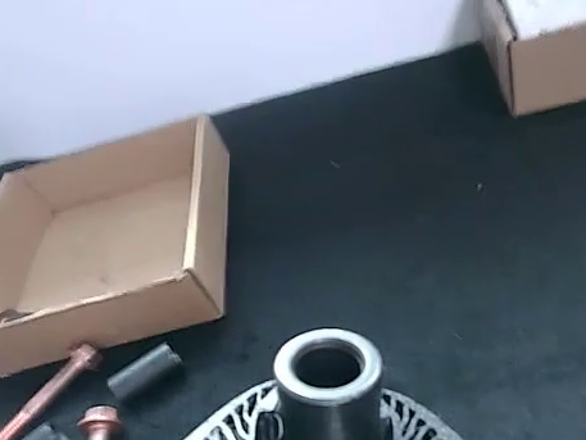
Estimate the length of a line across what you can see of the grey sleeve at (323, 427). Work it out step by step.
True size ≈ 1.9 cm
Edge pixels: (282, 428), (382, 426)
Size in pixels = √((382 - 282)² + (428 - 426)²) = 100 px
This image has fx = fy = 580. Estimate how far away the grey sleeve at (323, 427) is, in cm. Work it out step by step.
Depth = focal length · true size / size in pixels = 580 · 1.9 / 100 = 11.0 cm
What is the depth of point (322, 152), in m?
0.401
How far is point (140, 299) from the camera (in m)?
0.305
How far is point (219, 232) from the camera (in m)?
0.348
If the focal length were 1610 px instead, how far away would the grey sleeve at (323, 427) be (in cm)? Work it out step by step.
Depth = focal length · true size / size in pixels = 1610 · 1.9 / 100 = 30.6 cm
